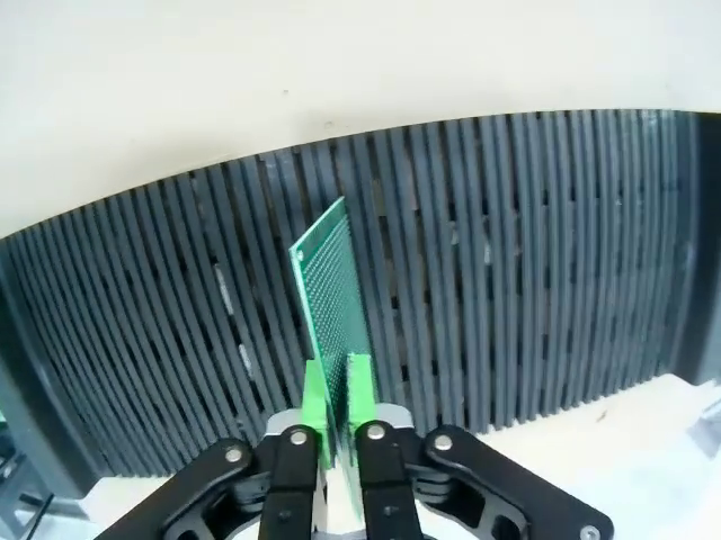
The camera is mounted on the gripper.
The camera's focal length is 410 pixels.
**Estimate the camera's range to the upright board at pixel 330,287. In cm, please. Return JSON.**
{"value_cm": 13.5}

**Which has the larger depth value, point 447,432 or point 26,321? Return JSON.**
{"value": "point 26,321"}

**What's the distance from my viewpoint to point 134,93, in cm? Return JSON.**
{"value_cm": 16.6}

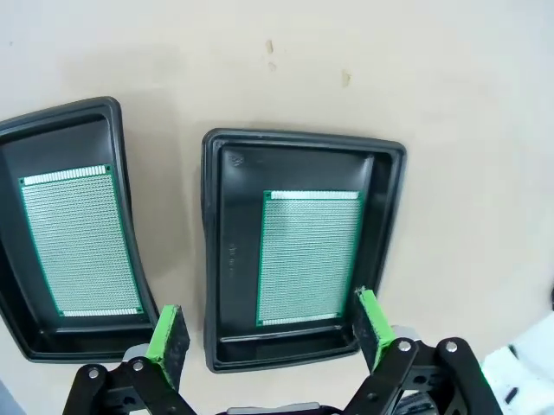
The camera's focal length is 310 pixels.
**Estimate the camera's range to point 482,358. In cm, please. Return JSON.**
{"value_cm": 41.5}

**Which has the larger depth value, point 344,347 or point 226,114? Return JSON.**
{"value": "point 344,347"}

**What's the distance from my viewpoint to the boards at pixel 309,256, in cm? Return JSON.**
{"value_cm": 24.7}

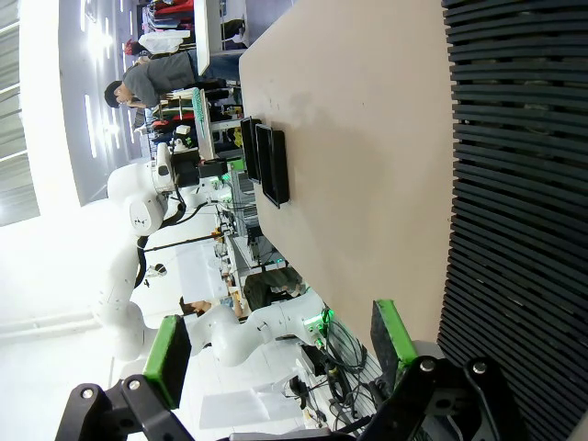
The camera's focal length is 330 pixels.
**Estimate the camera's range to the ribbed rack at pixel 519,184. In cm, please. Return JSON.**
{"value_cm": 19.4}

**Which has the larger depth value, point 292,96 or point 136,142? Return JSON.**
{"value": "point 136,142"}

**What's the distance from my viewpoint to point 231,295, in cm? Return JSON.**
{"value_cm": 276.9}

